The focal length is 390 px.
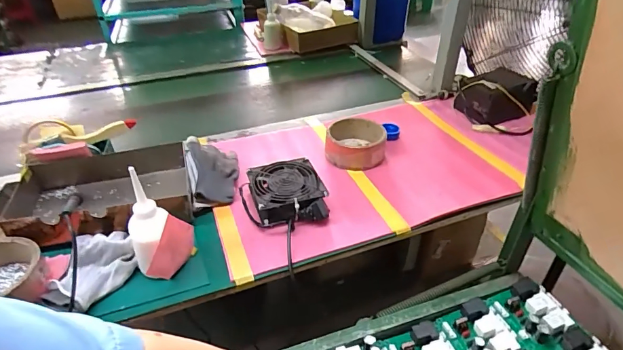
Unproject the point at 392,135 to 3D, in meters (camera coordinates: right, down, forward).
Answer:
(0.184, -0.090, 0.885)

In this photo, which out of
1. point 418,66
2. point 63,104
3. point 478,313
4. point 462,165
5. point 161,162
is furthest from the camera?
point 418,66

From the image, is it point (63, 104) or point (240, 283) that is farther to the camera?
point (63, 104)

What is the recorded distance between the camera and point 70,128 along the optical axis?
730 mm

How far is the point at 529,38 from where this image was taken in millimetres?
1051

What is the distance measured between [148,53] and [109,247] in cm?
94.5

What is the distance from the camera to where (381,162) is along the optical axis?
80.2cm

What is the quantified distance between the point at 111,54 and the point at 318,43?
2.381 ft

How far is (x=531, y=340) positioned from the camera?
55.3 cm

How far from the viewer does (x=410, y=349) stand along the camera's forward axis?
54.6cm

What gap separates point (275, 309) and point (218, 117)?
34.06 inches

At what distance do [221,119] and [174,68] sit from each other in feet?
1.249

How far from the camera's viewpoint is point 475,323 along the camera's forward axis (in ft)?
1.853

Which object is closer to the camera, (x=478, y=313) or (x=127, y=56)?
(x=478, y=313)

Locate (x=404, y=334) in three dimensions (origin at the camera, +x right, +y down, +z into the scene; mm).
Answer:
(135, 234, 571)

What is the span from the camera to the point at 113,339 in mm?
259

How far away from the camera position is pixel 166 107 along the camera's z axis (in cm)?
105.1

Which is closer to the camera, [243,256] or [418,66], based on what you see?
[243,256]

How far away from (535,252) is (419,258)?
456 millimetres

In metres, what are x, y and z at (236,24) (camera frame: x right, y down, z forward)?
(-0.309, -0.621, 1.608)

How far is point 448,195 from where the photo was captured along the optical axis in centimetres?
75.1

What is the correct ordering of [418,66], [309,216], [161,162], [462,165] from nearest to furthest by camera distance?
[309,216]
[161,162]
[462,165]
[418,66]

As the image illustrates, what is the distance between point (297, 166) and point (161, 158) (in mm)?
263
